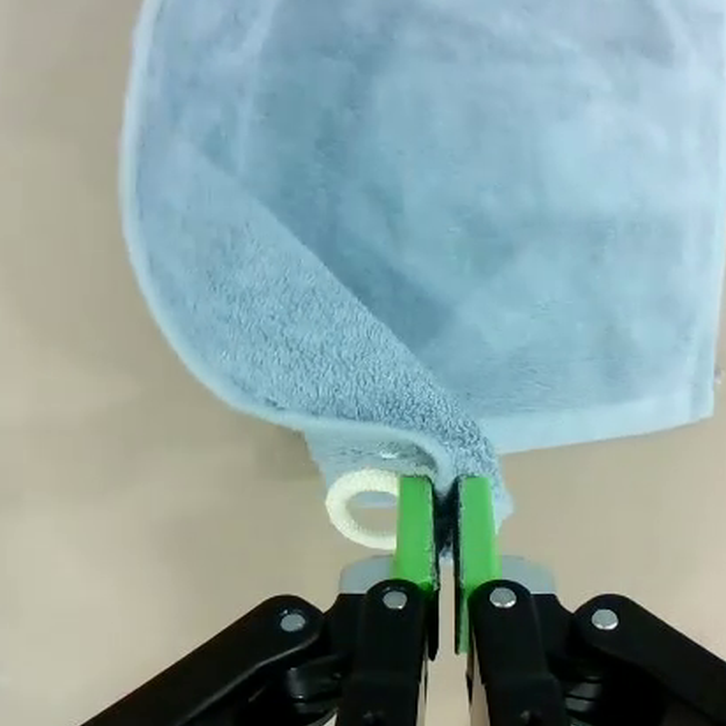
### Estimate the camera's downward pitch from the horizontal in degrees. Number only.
68

